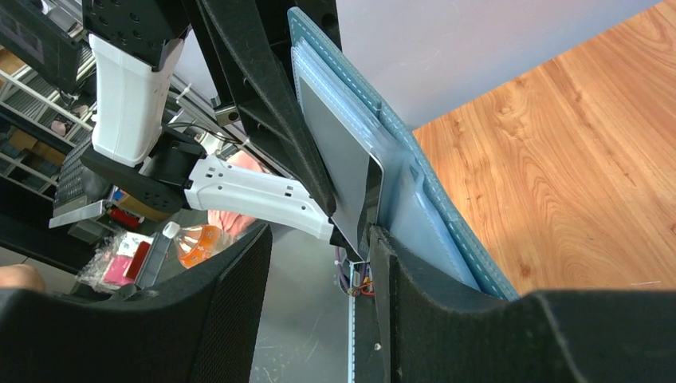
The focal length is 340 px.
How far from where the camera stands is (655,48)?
45.4 centimetres

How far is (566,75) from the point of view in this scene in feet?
1.711

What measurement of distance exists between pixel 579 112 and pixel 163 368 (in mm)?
571

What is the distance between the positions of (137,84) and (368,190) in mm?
273

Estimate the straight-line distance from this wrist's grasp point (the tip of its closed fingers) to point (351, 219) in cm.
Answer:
1.8

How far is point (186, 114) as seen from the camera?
0.689m

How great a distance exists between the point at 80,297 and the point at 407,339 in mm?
4051

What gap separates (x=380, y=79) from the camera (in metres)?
0.653

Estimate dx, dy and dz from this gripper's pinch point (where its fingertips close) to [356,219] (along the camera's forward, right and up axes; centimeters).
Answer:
(0.5, 1.6, 0.6)

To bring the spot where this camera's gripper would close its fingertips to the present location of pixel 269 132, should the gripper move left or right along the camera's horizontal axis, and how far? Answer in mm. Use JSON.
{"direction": "left", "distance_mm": 31}

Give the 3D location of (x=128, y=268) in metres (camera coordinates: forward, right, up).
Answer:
(3.191, -1.935, -0.741)

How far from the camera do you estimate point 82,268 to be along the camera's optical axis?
10.939 ft

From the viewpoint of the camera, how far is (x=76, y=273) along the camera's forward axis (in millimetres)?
3511

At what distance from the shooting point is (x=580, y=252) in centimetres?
37.5

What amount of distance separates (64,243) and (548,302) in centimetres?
466.8

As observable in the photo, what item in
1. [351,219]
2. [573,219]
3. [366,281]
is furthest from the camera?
[366,281]

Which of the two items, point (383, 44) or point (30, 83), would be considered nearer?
point (383, 44)

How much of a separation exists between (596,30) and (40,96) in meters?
4.469

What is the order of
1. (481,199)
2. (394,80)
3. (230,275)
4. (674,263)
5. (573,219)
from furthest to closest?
1. (394,80)
2. (481,199)
3. (573,219)
4. (674,263)
5. (230,275)

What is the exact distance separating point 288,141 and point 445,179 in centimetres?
44.3

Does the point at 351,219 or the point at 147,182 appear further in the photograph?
the point at 147,182

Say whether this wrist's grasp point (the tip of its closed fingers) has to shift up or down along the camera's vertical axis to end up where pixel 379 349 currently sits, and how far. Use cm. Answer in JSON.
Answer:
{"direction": "down", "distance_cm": 19.4}

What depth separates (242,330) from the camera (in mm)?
101

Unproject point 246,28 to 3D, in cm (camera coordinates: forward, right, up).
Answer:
(14.4, -3.7, 6.8)

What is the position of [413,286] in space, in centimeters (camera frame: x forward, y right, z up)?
(8.0, 1.8, -2.3)

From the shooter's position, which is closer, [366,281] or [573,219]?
[573,219]

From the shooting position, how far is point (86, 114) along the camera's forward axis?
3.659m
